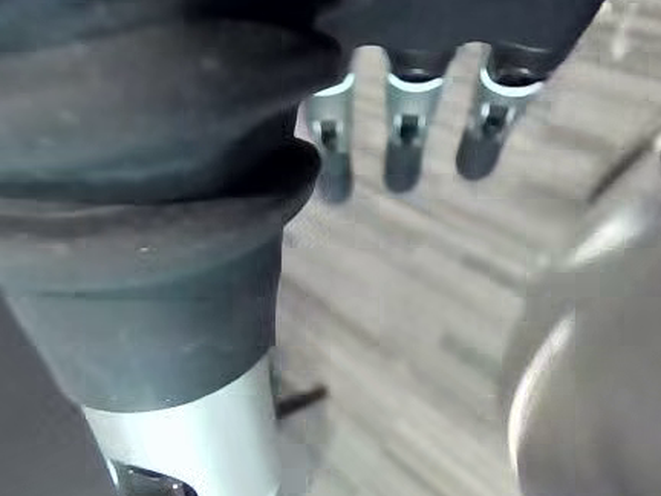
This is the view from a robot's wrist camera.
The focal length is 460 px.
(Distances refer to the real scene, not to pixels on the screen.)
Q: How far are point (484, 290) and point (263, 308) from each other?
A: 598 millimeters.
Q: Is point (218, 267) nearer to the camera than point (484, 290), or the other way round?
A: Point (218, 267).
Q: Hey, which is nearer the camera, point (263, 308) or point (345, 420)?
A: Point (263, 308).
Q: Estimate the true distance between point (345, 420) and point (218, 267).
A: 758 millimeters.
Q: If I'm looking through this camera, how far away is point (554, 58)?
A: 83 millimeters.
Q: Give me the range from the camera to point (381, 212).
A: 722 millimeters.
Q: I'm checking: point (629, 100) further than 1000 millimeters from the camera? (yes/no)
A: No.
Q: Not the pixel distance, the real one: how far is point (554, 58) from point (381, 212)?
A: 640 millimeters.
